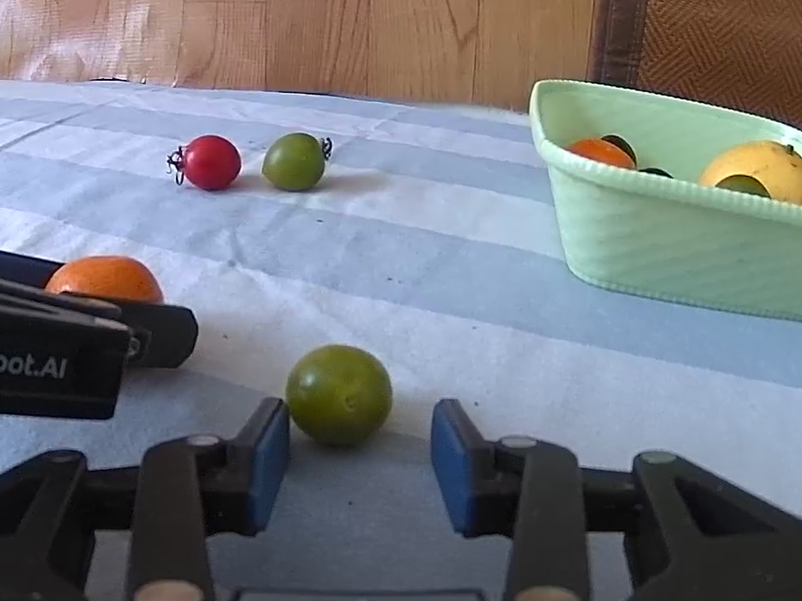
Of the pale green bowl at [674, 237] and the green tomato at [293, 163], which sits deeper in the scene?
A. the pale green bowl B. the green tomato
B

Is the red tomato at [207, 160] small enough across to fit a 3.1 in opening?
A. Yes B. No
A

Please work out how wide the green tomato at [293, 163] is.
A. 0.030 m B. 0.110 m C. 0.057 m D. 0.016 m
A

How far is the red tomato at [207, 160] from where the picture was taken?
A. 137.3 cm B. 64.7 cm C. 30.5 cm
C

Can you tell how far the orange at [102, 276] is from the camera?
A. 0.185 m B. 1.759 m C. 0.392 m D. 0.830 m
A

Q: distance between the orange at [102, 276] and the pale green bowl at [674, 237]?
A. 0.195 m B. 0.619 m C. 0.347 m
A

